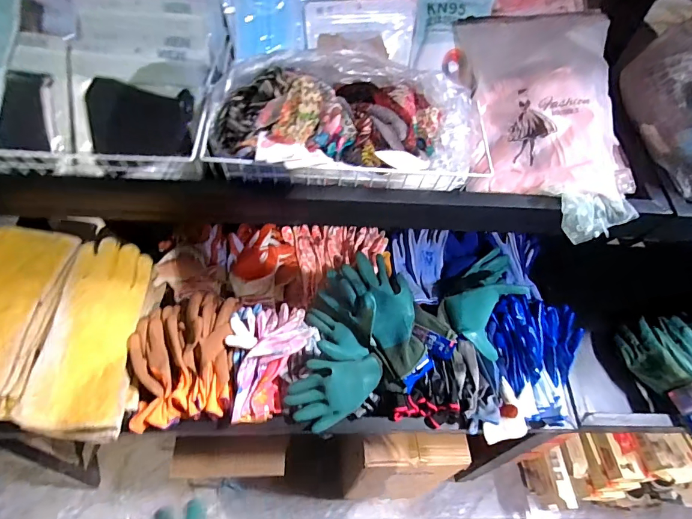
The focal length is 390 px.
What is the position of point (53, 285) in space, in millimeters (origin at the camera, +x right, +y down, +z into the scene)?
(-549, 49, 728)

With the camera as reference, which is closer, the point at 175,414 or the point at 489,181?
the point at 489,181

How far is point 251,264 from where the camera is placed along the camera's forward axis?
2.844 ft

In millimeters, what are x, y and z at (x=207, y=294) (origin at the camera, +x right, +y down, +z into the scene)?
(-279, 70, 783)

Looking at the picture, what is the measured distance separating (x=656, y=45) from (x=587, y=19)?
0.11 m

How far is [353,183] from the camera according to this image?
55.1 centimetres

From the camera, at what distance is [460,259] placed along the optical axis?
0.88 meters

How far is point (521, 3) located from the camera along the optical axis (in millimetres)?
684

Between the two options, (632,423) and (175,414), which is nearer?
(175,414)

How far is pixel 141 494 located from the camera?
4.047 ft

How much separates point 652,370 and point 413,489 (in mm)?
812

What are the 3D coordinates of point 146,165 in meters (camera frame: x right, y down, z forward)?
(-0.265, -0.125, 0.515)

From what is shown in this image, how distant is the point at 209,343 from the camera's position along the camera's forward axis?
0.73 metres

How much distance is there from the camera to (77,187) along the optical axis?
0.68m

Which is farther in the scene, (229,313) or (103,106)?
(229,313)

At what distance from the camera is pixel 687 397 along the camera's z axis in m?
0.79

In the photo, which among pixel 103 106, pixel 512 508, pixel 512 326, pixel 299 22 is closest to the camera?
pixel 103 106

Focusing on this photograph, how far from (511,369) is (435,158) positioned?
44.9 centimetres

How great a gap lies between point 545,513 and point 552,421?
0.77m

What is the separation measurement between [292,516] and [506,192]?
1.18m

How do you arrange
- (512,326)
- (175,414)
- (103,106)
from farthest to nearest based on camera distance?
1. (512,326)
2. (175,414)
3. (103,106)

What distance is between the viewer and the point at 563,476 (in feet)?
3.77

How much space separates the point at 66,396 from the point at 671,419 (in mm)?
1165
